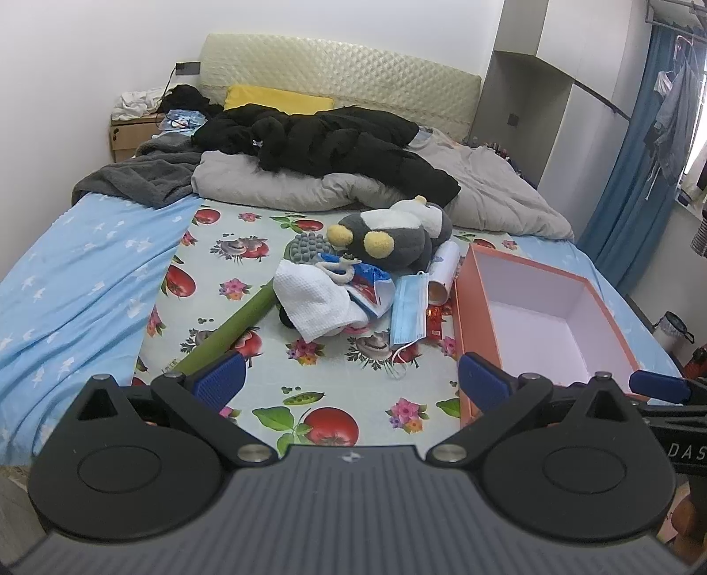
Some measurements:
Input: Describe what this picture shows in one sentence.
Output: A two-armed robot faces a bed with a fruit-and-flower patterned cover, on which sit a plush toy, a white cloth, a face mask and an open box, with rumpled bedding behind them.
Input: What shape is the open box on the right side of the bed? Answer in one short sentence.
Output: The box is rectangular.
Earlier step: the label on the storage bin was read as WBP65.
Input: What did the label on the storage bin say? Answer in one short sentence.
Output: The label on the storage bin said WBP65.
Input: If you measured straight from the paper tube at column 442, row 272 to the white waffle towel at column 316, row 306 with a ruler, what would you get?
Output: roughly 11.5 inches
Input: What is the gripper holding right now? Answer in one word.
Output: Nothing
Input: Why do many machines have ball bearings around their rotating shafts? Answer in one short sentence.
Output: Ball bearings reduce friction so the shafts can turn smoothly.
